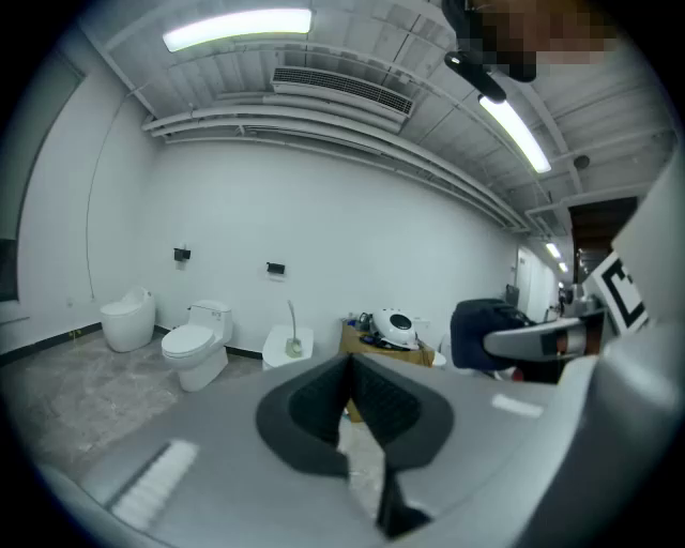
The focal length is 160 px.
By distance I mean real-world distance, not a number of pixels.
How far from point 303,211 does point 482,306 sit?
5.779 ft

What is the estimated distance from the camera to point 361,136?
1.40m

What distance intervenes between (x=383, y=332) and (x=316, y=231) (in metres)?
1.20

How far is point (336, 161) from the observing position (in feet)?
5.60

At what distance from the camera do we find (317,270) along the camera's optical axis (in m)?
1.69

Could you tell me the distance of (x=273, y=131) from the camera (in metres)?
1.41

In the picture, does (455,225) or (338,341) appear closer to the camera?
(338,341)

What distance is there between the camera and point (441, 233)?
6.799ft

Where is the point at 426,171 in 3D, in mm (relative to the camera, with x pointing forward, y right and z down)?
(1897, 1130, -1435)

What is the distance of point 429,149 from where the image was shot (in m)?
1.65

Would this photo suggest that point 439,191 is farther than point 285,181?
Yes

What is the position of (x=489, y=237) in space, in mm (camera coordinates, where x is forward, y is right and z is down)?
(2384, 2691, -690)

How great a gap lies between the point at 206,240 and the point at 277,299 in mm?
1043

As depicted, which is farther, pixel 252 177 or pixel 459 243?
pixel 459 243

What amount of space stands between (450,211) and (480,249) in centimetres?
92.4

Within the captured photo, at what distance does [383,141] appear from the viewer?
146.3 centimetres

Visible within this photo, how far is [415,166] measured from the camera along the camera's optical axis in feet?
6.12
